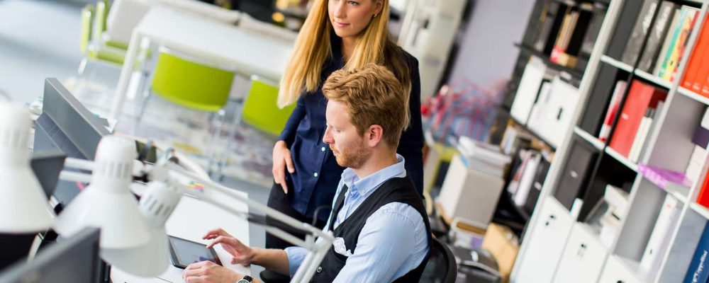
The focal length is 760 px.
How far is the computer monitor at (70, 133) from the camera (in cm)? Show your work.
Endpoints: (59, 82), (60, 205)
Real size: about 26.4 cm
Apparent size = sqrt((60 - 59)^2 + (205 - 82)^2) = 123 px
Distance from the camera = focal length * real size / apparent size = 760 * 26.4 / 123 = 163.1 cm
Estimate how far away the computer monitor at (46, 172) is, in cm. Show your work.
Endpoints: (48, 151), (48, 199)
Real size: about 7.4 cm
Apparent size = 199 - 151 = 48 px
Distance from the camera = focal length * real size / apparent size = 760 * 7.4 / 48 = 117.2 cm
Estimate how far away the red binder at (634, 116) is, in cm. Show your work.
Endpoints: (650, 84), (623, 156)
Real size: about 33.0 cm
Apparent size = sqrt((650 - 623)^2 + (156 - 84)^2) = 77 px
Distance from the camera = focal length * real size / apparent size = 760 * 33.0 / 77 = 325.7 cm
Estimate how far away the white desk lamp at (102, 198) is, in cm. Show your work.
Endpoints: (109, 134), (109, 249)
Real size: about 14.5 cm
Apparent size = 249 - 134 = 115 px
Distance from the camera = focal length * real size / apparent size = 760 * 14.5 / 115 = 95.8 cm
